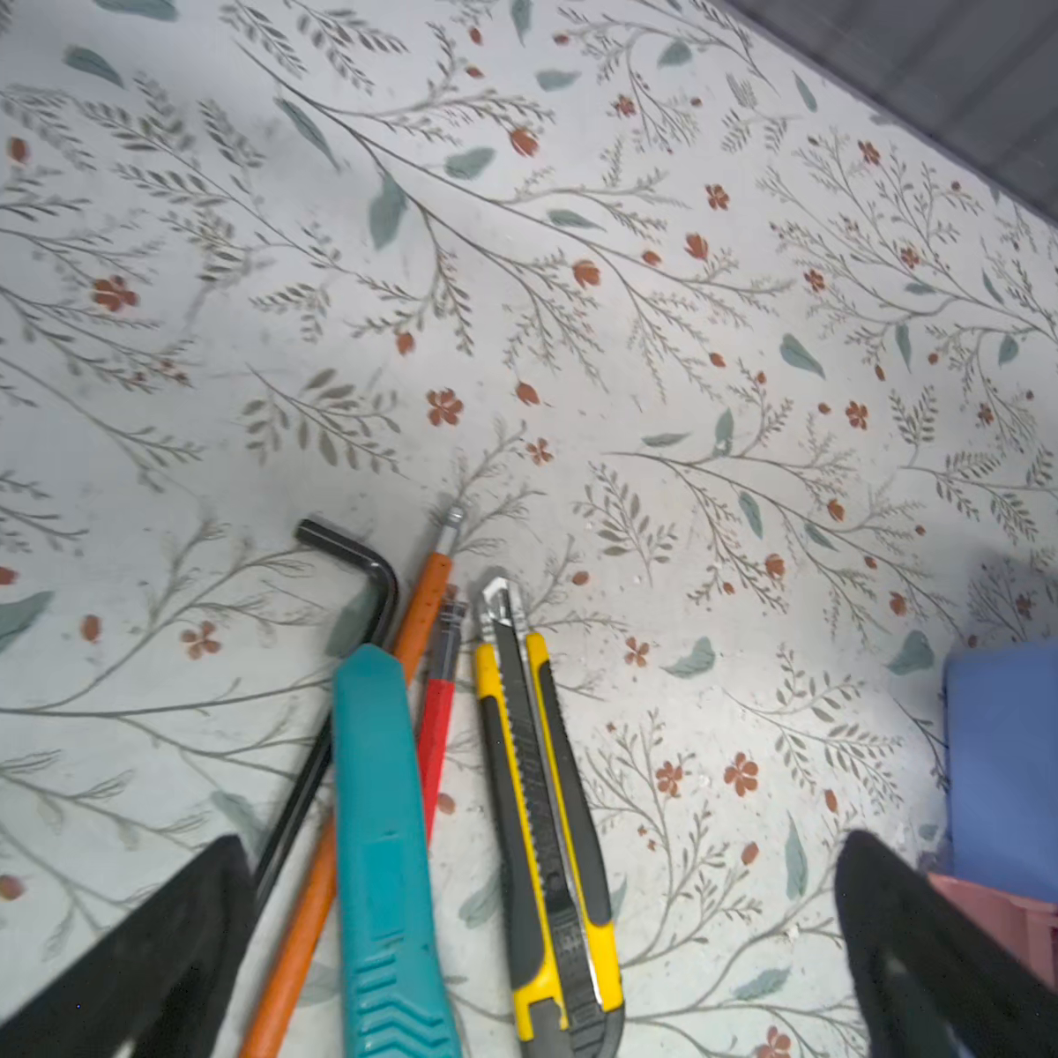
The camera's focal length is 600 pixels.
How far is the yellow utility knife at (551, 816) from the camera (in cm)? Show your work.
Physical size ≈ 3.4 cm
Edges: (497, 823), (588, 812)
Size in pixels = √((588 − 497)² + (823 − 812)²) = 92 px
Depth = focal length × physical size ÷ size in pixels = 600 × 3.4 ÷ 92 = 22.2 cm
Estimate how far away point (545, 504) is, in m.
0.263
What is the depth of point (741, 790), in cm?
25.9
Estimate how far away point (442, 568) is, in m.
0.232
